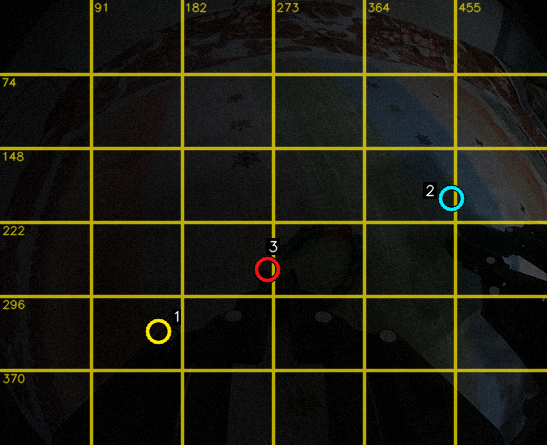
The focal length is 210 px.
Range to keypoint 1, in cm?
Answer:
11 cm.
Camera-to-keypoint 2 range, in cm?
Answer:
14 cm.
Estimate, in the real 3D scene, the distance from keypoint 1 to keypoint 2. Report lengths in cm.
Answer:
26 cm.
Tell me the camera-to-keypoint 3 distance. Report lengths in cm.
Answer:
13 cm.
